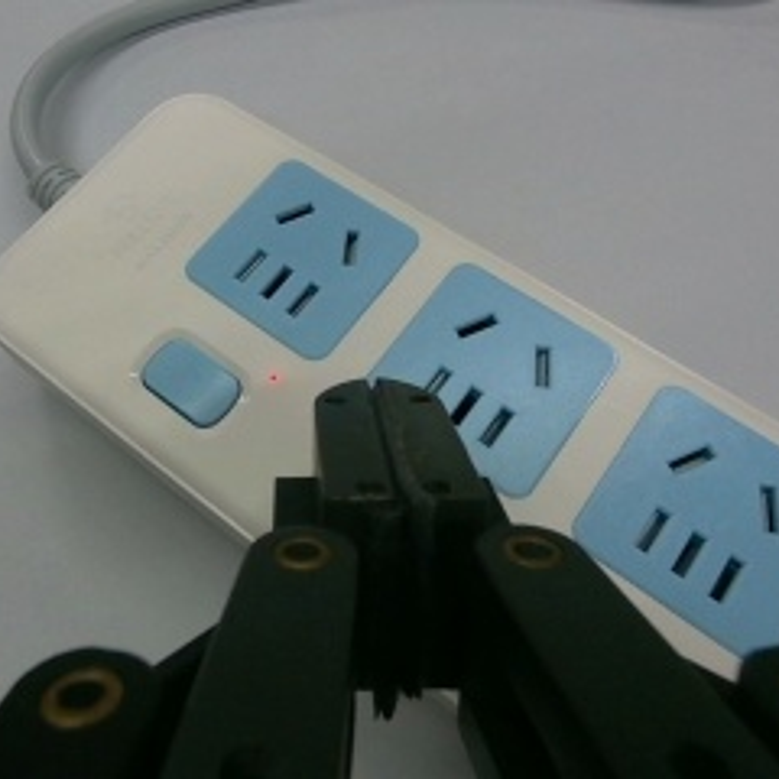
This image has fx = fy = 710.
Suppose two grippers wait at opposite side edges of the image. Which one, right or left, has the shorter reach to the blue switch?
left
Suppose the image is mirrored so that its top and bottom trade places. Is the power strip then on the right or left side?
left
